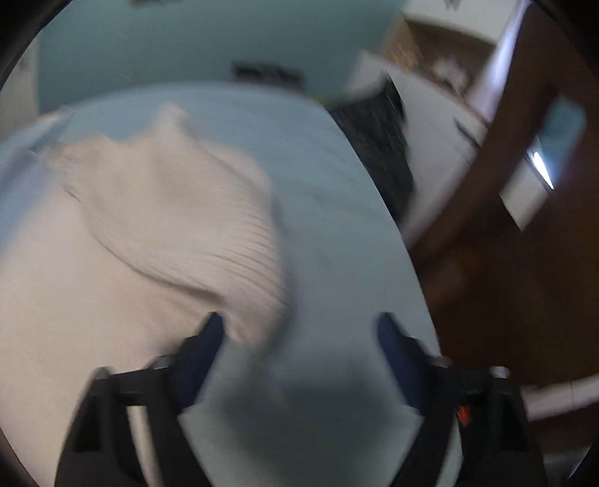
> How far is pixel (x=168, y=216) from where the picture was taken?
294 millimeters.
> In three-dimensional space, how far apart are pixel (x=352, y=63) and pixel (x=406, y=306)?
1644 millimeters.
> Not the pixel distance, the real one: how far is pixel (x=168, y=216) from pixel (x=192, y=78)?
1377 millimeters.
